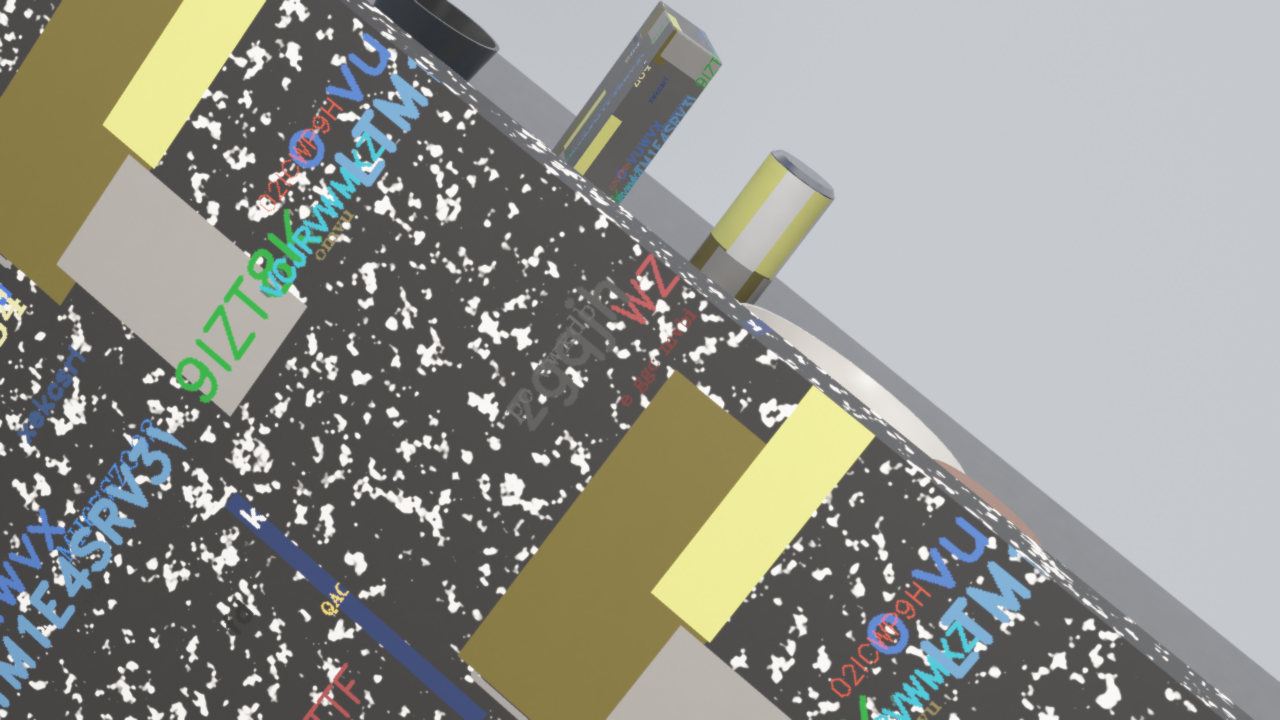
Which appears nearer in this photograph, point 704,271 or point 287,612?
point 287,612

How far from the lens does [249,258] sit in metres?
0.450

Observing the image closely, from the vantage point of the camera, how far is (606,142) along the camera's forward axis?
115.7 cm

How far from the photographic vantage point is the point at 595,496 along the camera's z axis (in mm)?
431

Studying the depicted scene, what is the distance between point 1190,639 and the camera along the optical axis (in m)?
5.110

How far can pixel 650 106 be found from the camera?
1.151 m

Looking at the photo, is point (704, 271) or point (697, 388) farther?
point (704, 271)

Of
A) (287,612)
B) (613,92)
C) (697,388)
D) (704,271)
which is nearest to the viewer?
(697,388)

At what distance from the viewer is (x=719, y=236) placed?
4.427ft

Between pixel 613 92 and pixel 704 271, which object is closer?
pixel 613 92

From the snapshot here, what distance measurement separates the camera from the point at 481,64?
4.263ft

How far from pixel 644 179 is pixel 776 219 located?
4367mm

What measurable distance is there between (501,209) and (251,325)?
0.065 m

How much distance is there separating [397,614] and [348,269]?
0.077 meters

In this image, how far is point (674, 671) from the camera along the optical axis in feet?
1.407

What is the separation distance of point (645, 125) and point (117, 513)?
0.722 metres

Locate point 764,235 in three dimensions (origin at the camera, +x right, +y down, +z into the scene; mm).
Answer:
(82, -82, 1336)

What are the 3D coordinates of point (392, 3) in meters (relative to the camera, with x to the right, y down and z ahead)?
(-0.156, -0.225, 1.272)

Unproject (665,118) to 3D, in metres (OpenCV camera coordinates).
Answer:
(0.015, -0.138, 1.155)

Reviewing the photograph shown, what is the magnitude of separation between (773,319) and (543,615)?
92.2 centimetres

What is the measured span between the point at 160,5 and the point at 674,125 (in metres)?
0.718

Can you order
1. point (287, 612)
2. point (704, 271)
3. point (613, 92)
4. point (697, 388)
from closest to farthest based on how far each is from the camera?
point (697, 388) < point (287, 612) < point (613, 92) < point (704, 271)

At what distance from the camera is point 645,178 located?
570.3cm
